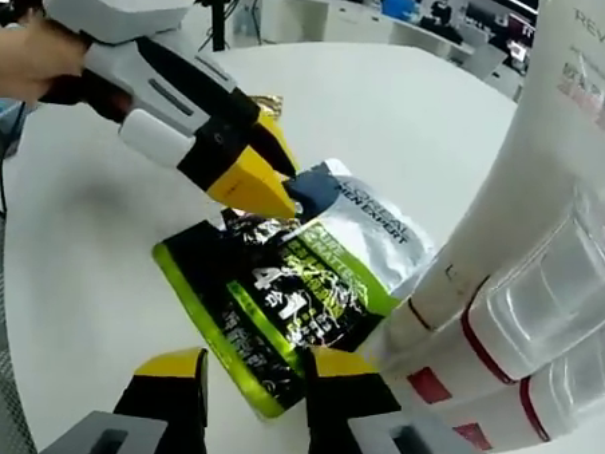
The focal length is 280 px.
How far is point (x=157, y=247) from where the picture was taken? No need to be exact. 15 cm.
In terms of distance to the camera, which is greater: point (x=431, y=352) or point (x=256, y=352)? Point (x=256, y=352).
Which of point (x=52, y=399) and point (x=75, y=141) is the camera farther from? Point (x=75, y=141).
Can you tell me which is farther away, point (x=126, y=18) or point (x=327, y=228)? Point (x=327, y=228).
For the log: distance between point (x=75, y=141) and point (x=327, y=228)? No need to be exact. 27 cm.
